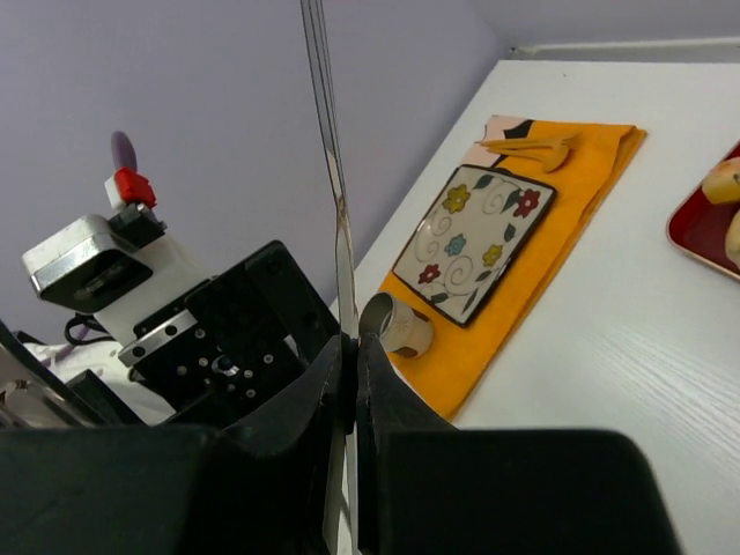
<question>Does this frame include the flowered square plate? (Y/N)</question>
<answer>Y</answer>
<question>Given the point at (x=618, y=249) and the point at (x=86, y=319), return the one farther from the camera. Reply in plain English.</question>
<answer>Depth comparison of the point at (x=618, y=249) and the point at (x=86, y=319): the farther is the point at (x=618, y=249).</answer>
